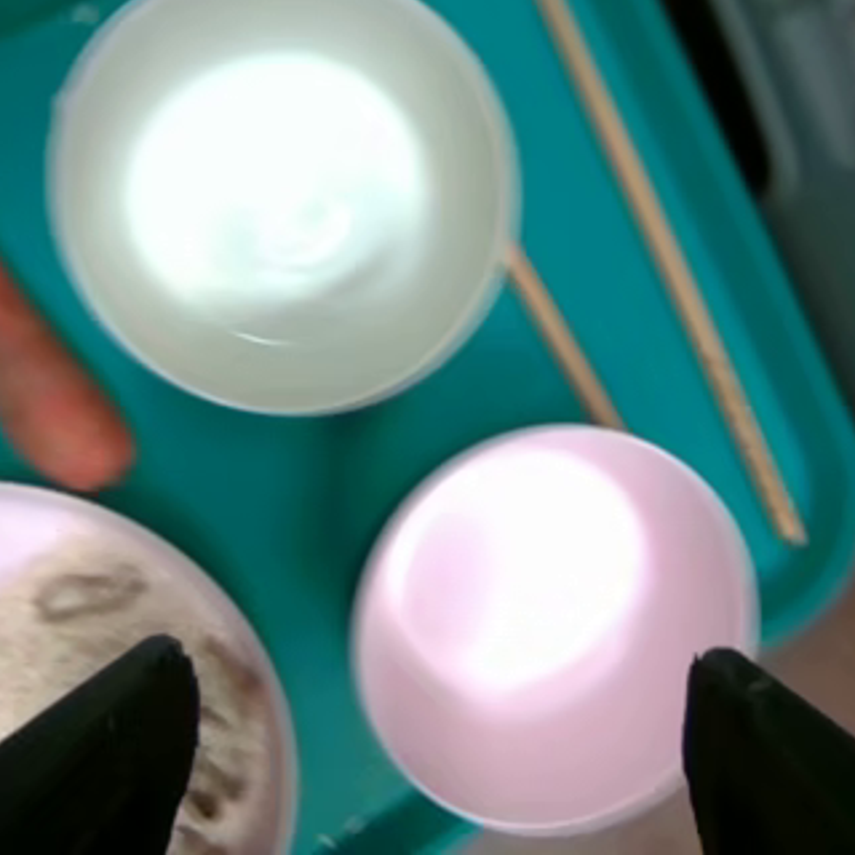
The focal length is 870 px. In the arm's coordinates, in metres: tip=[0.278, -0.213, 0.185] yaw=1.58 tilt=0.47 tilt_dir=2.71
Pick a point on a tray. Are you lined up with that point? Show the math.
Tray: at (265, 492)
Where the gripper would land: (316, 461)
Error right in the image ~ -0.016 m
Error up in the image ~ -0.010 m
Image right, in the arm's axes = (cos(yaw), sin(yaw)) = (cos(1.58), sin(1.58)) = (-0.009, 1.000)
Image up, in the arm's axes = (-sin(yaw), cos(yaw)) = (-1.000, -0.009)
Move = error right * image right + error up * image up = -0.016 * (-0.009, 1.000) + (-0.010) * (-1.000, -0.009) = (0.010, -0.016) m
Goal = tip + move = (0.278, -0.213) + (0.010, -0.016) = (0.288, -0.229) m
Distance to move = sqrt(0.010**2 + (-0.016)**2) = 0.019 m
Lined up (within 0.02 m)? 0.019 < 0.02, so yes
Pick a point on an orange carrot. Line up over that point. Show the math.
Orange carrot: at (62, 426)
Where the gripper would land: (316, 461)
Error right in the image ~ -0.072 m
Error up in the image ~ 0.014 m
Image right, in the arm's axes = (cos(yaw), sin(yaw)) = (cos(1.58), sin(1.58)) = (-0.009, 1.000)
Image up, in the arm's axes = (-sin(yaw), cos(yaw)) = (-1.000, -0.009)
Move = error right * image right + error up * image up = -0.072 * (-0.009, 1.000) + 0.014 * (-1.000, -0.009) = (-0.013, -0.072) m
Goal = tip + move = (0.278, -0.213) + (-0.013, -0.072) = (0.265, -0.285) m
Distance to move = sqrt((-0.013)**2 + (-0.072)**2) = 0.073 m
Lined up already (within 0.02 m)? 0.073 >= 0.02, so no
